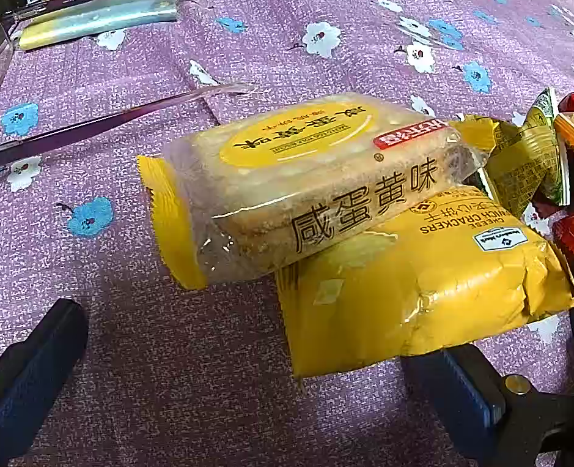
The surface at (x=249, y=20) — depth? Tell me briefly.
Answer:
The z-distance from the camera to the surface at (x=249, y=20) is 0.201m.
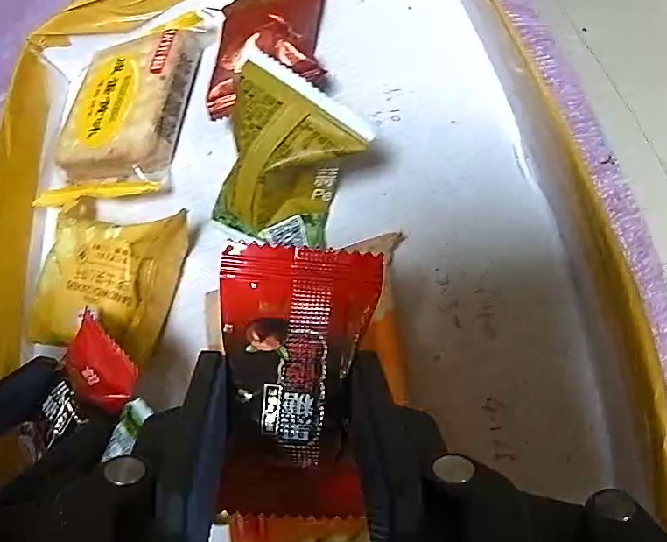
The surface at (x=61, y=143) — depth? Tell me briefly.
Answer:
The z-distance from the camera to the surface at (x=61, y=143) is 0.238m.
